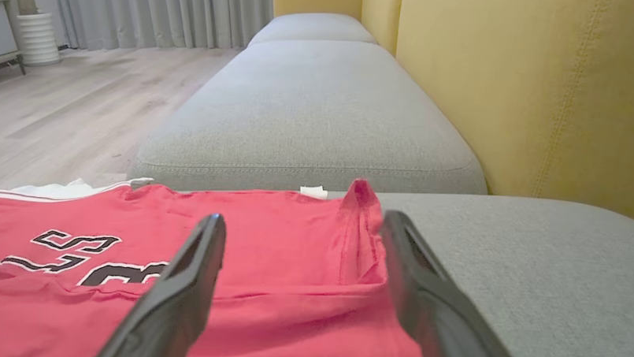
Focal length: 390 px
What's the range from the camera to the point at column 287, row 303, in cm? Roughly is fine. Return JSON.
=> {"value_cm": 22}
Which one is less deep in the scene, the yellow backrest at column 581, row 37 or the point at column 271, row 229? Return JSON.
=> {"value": "point at column 271, row 229"}
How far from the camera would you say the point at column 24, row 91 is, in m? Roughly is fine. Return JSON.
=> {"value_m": 2.16}
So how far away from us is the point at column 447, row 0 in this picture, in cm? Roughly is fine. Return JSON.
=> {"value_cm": 89}
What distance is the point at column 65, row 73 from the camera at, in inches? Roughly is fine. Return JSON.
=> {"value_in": 102}
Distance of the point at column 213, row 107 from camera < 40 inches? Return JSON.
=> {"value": true}
